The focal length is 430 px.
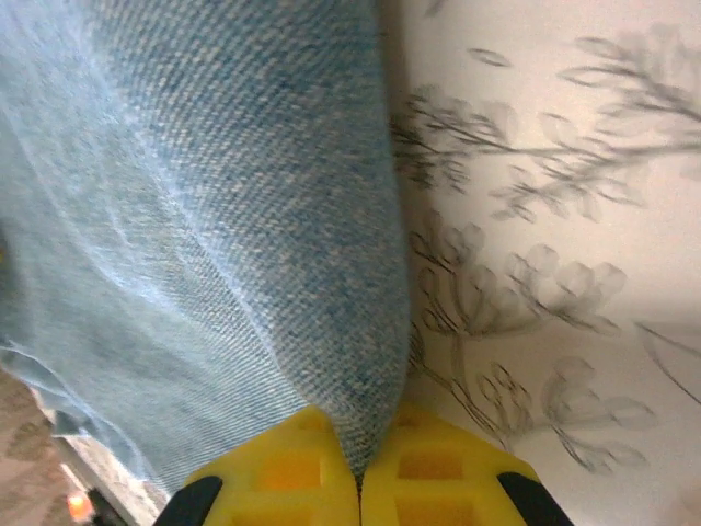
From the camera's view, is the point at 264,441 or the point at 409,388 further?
the point at 409,388

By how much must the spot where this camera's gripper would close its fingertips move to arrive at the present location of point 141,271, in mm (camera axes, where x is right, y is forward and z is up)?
(-72, 48, 33)

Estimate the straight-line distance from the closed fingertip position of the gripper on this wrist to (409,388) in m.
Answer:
0.01

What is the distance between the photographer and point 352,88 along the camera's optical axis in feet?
0.22

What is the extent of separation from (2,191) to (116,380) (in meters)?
0.12

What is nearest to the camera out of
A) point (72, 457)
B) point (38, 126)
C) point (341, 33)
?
point (341, 33)

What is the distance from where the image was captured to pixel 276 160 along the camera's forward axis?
0.07 metres

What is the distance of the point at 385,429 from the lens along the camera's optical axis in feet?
0.25

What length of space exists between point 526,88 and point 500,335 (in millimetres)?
42

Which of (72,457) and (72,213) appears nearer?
(72,213)

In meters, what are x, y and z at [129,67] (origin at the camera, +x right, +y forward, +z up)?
(-0.036, 0.067, 0.031)

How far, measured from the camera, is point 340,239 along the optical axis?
70mm

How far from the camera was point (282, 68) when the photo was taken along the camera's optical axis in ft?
0.21

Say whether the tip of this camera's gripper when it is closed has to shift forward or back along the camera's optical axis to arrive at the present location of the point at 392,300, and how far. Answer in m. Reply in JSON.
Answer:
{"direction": "back", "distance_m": 0.018}

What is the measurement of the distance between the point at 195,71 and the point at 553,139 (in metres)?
0.05

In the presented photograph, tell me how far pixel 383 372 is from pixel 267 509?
29 mm

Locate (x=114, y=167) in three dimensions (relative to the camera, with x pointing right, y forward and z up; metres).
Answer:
(-0.075, 0.134, 0.030)

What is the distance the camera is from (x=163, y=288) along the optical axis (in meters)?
0.14

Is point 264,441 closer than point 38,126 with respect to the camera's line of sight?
Yes

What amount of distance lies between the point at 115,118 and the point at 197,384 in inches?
3.62

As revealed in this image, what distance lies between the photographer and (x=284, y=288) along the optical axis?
0.07 m

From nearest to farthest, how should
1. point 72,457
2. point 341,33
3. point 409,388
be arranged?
point 341,33 < point 409,388 < point 72,457

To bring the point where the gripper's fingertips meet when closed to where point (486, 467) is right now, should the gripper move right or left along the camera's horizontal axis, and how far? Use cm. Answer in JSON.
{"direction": "right", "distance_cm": 1.9}

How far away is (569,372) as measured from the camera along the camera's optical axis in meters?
0.07

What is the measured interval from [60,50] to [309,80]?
0.11 metres

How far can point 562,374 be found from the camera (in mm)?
72

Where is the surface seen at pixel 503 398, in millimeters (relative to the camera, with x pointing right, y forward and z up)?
(29, 81, -26)
